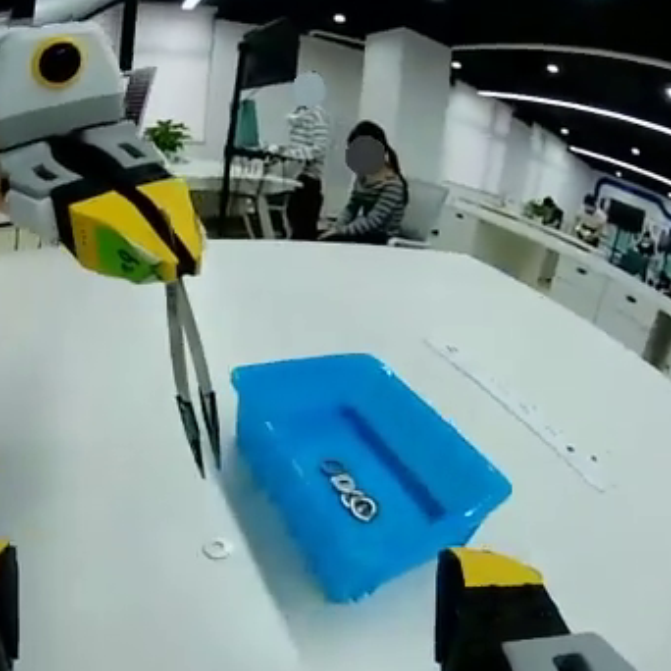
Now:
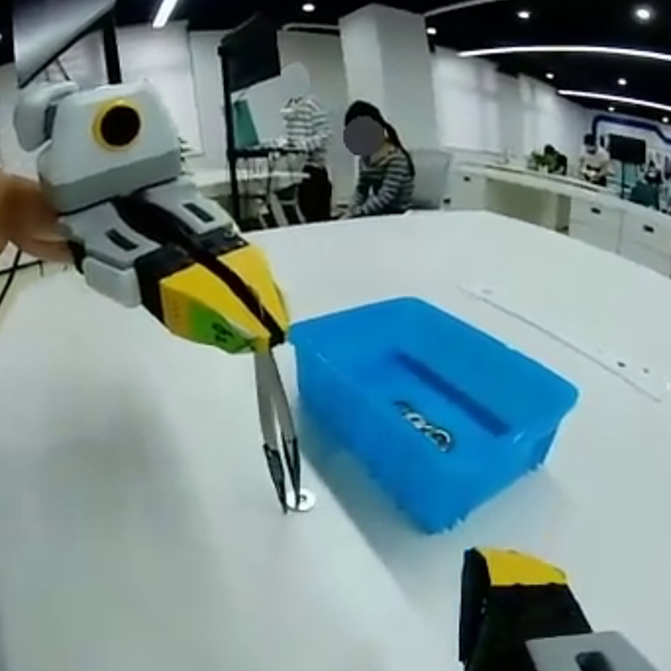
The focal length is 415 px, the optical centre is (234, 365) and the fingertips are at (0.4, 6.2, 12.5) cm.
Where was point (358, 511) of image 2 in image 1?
[269, 568]
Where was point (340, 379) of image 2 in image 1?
[275, 433]
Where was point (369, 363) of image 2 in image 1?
[311, 416]
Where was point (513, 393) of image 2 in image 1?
[446, 473]
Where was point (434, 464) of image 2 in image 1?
[351, 533]
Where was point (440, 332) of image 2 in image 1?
[388, 396]
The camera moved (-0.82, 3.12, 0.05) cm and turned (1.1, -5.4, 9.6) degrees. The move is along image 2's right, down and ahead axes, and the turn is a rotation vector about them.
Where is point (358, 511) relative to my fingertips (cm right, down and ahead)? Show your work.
In image 1: (269, 568)
Lens distortion: too large to triangulate
Estimated depth ≈ 20.3 cm
Right of the camera ≈ 6.6 cm
Down from the camera ≈ 7.7 cm
From the fingertips = (right, down, depth) − fingertips = (6.6, 7.7, 20.3) − (0.4, 6.2, 12.5) = (6.2, 1.5, 7.8) cm
Would closing now pinch that exact spot? no
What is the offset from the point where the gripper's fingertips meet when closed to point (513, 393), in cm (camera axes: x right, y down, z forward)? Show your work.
In image 1: (446, 473)
Lens distortion: too large to triangulate
Estimated depth ≈ 22.5 cm
Right of the camera ≈ 18.1 cm
Down from the camera ≈ 1.8 cm
From the fingertips = (right, down, depth) − fingertips = (18.1, 1.8, 22.5) − (0.4, 6.2, 12.5) = (17.7, -4.4, 10.0) cm
Would closing now pinch that exact spot? no
